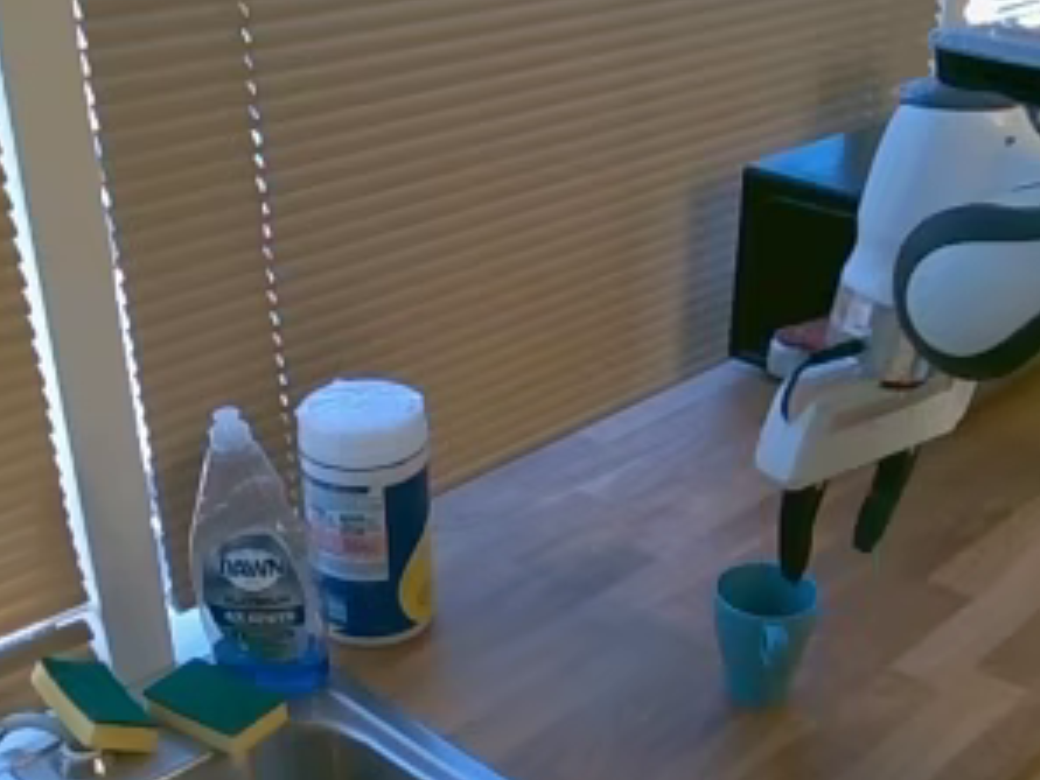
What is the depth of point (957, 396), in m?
1.023
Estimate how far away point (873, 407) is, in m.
0.965
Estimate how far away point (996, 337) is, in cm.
77.8
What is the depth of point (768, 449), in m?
0.945
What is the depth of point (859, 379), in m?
0.934
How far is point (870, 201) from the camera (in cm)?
89.9
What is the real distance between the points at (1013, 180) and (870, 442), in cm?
20.4
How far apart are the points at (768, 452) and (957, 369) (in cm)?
16.5
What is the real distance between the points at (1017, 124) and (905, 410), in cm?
21.3
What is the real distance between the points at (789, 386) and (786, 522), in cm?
13.3
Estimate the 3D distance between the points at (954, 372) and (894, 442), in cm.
19.0
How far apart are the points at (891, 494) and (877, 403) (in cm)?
11.0
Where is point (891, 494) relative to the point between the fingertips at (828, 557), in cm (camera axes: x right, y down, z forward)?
4.4, -4.7, -1.2
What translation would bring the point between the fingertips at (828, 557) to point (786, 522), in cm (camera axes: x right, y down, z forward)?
-4.3, -2.5, -5.1
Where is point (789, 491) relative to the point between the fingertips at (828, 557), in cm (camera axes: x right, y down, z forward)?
-4.5, -4.7, -6.9
